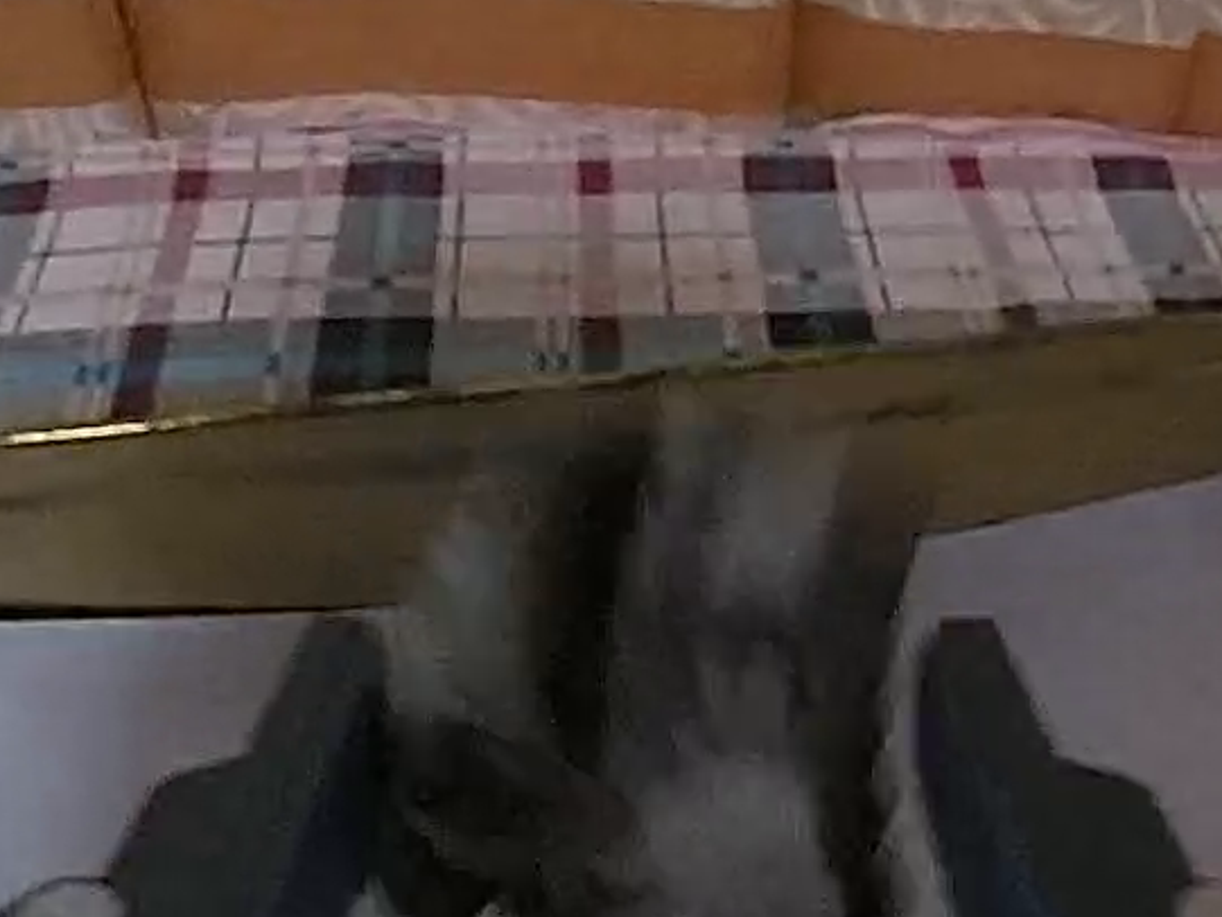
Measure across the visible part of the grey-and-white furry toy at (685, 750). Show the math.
Real size ≈ 3.6 cm
Endpoints: (387, 740), (884, 758)
Size in the image = √((884 - 387)² + (758 - 740)²) = 497 px
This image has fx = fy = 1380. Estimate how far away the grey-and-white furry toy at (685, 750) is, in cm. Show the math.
Distance = focal length · real size / size in the image = 1380 · 3.6 / 497 = 10.0 cm
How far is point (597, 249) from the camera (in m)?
0.28
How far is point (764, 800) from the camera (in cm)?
9.0
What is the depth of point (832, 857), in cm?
8.9
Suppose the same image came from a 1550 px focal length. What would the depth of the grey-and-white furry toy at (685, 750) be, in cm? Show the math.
Distance = focal length · real size / size in the image = 1550 · 3.6 / 497 = 11.2 cm
